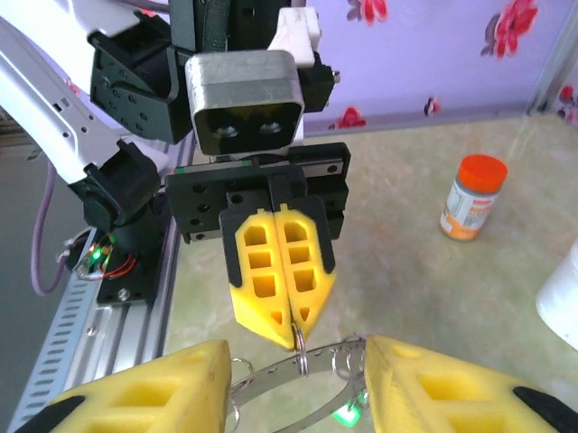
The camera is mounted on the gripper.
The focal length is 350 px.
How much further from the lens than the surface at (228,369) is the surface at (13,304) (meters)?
about 0.346m

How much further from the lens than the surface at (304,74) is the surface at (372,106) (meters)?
about 0.597m

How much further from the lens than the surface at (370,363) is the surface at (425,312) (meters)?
about 0.316m

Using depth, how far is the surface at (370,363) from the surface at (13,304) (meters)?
about 0.513m

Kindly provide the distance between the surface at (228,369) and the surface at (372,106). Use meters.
about 0.724m

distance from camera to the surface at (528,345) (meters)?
about 0.370m

